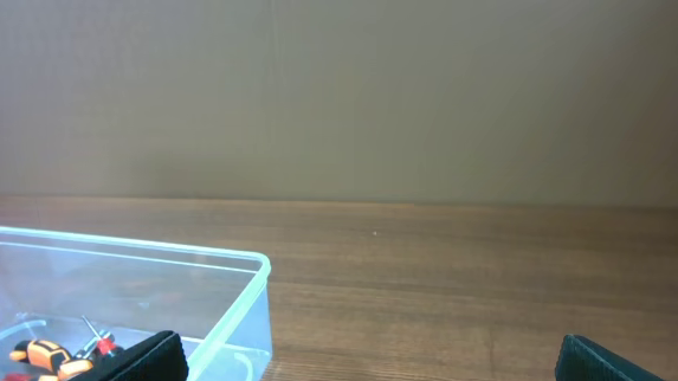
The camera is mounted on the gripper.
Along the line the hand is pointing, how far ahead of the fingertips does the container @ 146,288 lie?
0.230m
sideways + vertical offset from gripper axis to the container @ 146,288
0.220m to the left; 0.148m down
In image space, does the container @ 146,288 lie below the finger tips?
no
